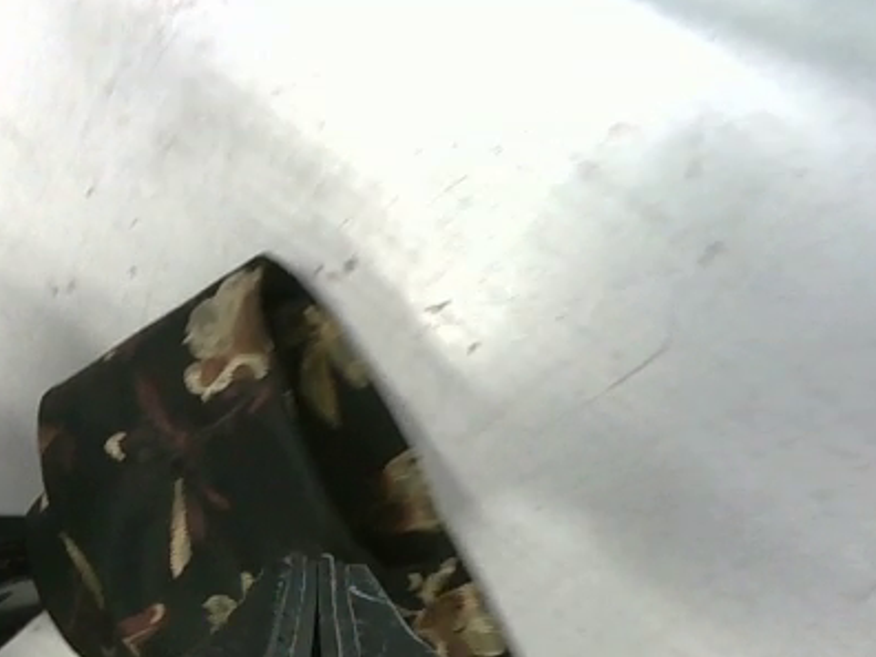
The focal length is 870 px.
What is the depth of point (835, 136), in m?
0.164
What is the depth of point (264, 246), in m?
0.211
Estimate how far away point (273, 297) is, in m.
0.204
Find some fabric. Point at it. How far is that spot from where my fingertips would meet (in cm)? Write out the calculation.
Where the fingertips would meet: at (303, 538), depth ≈ 14.9 cm
Fabric: at (228, 441), depth ≈ 17.5 cm
Ahead = object depth - fingertip depth = 17.5 - 14.9 = 2.6 cm
Right of the fingertips ≈ -1.5 cm
Down from the fingertips ≈ -1.6 cm
Straight-line distance = sqrt(ahead^2 + right^2 + down^2) = sqrt(2.6^2 + (-1.5)^2 + (-1.6)^2) = 3.4 cm
